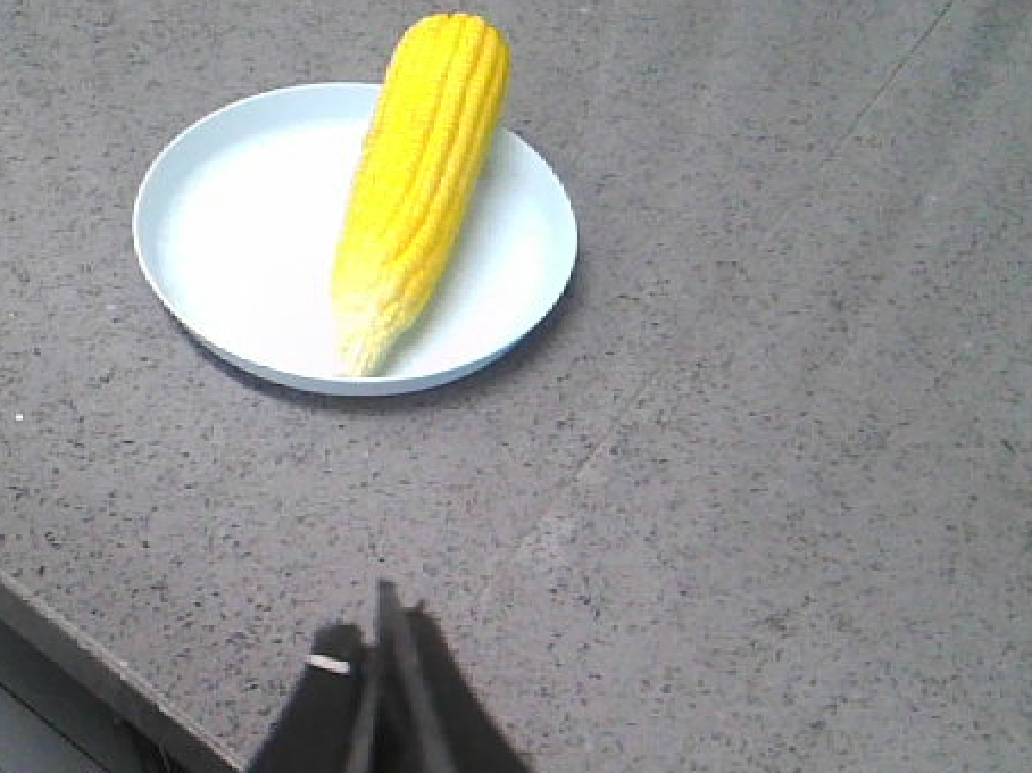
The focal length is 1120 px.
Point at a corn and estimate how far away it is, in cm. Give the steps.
Pixel: (437, 112)
Opposite edges: (356, 177), (464, 213)
Size in pixels = √((464 - 356)² + (213 - 177)²) = 114 px
Physical size ≈ 4.6 cm
Depth = focal length · physical size / size in pixels = 1120 · 4.6 / 114 = 45.2 cm
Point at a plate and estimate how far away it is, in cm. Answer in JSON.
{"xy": [244, 196], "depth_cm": 49.6}
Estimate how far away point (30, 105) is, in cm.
53.7
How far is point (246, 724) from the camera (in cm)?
34.5
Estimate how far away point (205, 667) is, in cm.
35.6
